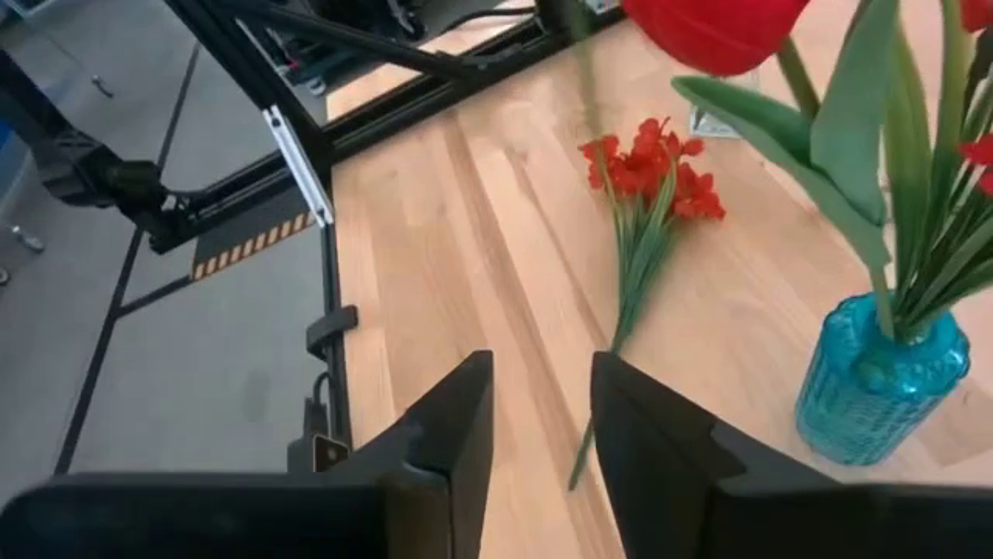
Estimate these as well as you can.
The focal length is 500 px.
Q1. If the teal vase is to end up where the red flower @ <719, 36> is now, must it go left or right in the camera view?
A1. Left.

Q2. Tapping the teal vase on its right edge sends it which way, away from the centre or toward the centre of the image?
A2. Toward the centre.

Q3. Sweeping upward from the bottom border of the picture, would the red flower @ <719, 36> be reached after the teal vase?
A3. Yes.

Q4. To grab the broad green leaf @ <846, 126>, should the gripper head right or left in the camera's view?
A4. Right.

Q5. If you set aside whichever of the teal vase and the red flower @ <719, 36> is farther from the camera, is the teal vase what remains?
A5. No.

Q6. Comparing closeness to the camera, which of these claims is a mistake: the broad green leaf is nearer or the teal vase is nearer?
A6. The teal vase is nearer.

